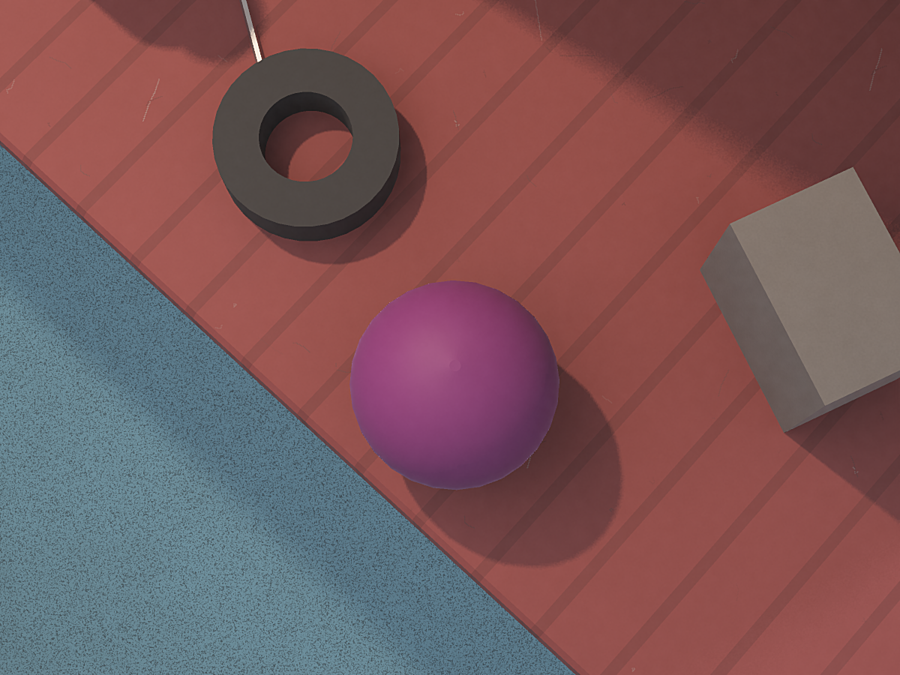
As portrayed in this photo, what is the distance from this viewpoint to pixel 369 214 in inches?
21.27

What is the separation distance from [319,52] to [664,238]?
0.444 feet

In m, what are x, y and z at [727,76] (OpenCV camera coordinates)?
(0.099, -0.093, 0.556)

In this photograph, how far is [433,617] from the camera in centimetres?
137.6

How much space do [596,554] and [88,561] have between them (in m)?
0.946

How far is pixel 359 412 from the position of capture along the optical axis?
48.7 cm

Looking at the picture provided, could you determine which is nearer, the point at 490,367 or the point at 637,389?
the point at 490,367

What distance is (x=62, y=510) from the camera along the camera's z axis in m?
1.394

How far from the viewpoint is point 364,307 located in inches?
21.22

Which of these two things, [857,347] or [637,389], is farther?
[637,389]

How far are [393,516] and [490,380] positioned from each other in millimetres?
939

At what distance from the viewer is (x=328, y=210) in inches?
20.71

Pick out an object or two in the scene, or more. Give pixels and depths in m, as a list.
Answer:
- ball (454, 385): 0.466 m

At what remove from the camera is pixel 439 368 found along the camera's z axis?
0.467 metres

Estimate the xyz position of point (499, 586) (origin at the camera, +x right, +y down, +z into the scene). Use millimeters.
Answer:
(17, 83, 520)

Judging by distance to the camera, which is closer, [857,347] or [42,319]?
[857,347]

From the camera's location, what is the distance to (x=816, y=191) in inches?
19.13

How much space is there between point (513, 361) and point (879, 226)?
0.121m
